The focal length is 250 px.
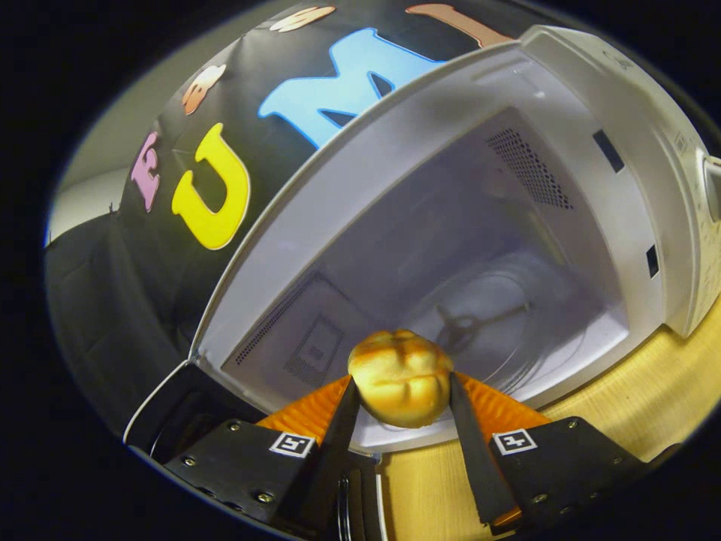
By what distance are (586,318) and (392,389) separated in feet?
0.493

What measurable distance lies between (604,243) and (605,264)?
19mm

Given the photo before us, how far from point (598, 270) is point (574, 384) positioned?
0.093 metres

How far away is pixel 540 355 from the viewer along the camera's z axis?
133mm

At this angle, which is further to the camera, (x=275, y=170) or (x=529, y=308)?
(x=275, y=170)

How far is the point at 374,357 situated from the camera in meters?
0.130

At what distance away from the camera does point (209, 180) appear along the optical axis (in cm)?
50.6

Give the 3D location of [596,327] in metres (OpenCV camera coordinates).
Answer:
(0.159, 0.044, 0.105)

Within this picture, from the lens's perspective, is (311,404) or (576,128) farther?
(311,404)

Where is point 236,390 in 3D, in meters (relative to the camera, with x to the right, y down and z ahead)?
(-0.098, 0.099, 0.147)

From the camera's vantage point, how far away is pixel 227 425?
6.5 cm

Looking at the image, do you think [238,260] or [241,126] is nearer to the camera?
[238,260]

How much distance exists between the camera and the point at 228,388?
0.144 m

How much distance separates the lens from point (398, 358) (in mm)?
126

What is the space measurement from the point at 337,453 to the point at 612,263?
169 millimetres

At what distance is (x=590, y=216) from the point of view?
0.251 ft

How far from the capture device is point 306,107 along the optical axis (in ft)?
1.240

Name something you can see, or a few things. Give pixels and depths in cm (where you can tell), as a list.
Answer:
- open microwave (442, 249)
- tabletop (668, 390)
- door (165, 421)
- bun (399, 379): 11.7 cm
- turntable (496, 322): 19.6 cm
